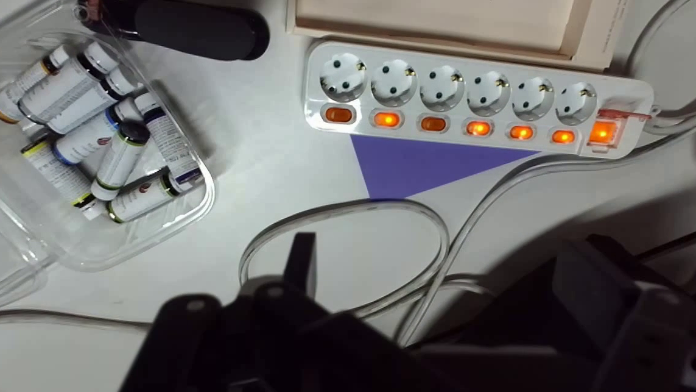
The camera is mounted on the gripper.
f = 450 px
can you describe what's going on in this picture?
a white power strip with several glowing orange switches sits on a white table, next to a purple patch and some looping cables. on the left there's a clear plastic container of small bottles with a black object above it, and a tan box is at the top. dark gripper parts show along the bottom.
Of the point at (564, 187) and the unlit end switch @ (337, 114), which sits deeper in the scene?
point at (564, 187)
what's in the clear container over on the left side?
small labeled bottles
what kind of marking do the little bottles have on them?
white labels with printed text
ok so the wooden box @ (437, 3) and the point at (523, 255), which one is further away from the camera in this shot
point at (523, 255)
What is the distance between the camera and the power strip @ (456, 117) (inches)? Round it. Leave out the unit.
15
